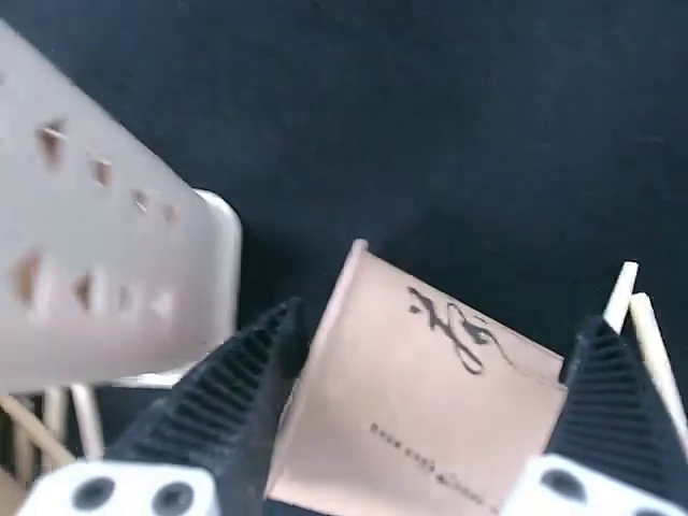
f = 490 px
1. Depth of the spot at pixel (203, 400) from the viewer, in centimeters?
9.6 cm.
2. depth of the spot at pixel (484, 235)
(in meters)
0.171 m.
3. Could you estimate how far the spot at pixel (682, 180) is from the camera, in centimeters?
16.1 cm.
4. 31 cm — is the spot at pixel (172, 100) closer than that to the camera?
Yes.
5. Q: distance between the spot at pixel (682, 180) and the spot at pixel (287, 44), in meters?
0.148 m.
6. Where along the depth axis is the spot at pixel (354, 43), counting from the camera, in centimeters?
18.6 cm.
